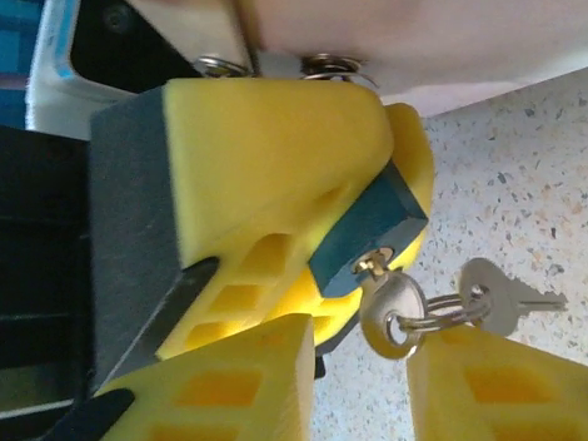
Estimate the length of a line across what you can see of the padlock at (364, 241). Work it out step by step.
True size ≈ 2.5 cm
Endpoints: (320, 293), (410, 190)
Apparent size = √((410 − 320)² + (293 − 190)²) = 137 px
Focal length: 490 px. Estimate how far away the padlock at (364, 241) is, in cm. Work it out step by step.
Distance = focal length × true size ÷ apparent size = 490 × 2.5 ÷ 137 = 8.9 cm
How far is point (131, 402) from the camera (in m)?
0.062
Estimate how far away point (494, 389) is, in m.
0.072
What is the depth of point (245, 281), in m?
0.084
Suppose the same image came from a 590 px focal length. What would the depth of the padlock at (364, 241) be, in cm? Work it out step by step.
Distance = focal length × true size ÷ apparent size = 590 × 2.5 ÷ 137 = 10.8 cm
